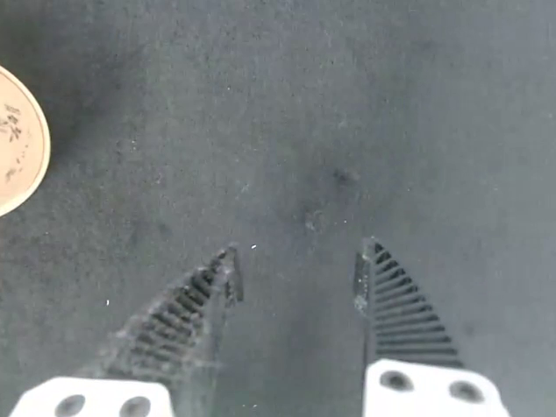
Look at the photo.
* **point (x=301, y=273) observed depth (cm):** 23.0
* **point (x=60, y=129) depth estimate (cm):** 18.4
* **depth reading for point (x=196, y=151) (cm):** 20.5
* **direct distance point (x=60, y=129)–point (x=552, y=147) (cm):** 31.2
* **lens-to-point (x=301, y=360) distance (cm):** 23.5
